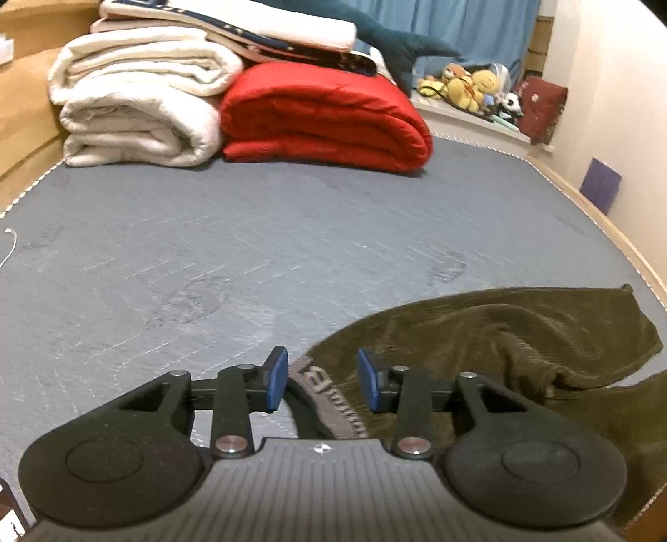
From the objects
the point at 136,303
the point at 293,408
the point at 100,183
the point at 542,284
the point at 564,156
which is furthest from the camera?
the point at 564,156

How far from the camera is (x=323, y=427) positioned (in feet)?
0.905

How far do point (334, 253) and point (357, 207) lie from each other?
0.186 m

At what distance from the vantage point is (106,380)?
299 mm

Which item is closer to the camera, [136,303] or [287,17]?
[136,303]

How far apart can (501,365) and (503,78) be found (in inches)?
72.21

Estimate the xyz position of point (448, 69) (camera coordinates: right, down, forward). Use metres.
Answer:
(0.752, -1.253, 1.425)

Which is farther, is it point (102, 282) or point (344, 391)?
point (102, 282)

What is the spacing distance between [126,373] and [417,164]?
2.792 feet

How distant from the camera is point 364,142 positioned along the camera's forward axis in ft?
2.542

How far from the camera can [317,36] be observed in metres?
0.645

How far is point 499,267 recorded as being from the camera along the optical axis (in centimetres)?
57.2

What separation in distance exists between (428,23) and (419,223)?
166.5 cm

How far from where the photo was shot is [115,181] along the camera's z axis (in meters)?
0.665

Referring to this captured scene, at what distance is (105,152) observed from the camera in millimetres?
691

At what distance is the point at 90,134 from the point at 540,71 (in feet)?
7.843

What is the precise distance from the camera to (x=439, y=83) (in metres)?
1.353

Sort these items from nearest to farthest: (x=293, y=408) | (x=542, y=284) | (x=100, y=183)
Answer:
(x=293, y=408)
(x=542, y=284)
(x=100, y=183)

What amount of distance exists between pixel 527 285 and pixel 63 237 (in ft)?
3.181

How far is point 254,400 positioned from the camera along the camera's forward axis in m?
0.096

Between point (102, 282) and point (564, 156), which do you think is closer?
point (102, 282)

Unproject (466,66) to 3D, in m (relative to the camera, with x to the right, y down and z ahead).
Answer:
(0.872, -1.287, 1.394)

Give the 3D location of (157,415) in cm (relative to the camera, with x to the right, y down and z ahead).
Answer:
(-4.2, 3.5, 6.7)
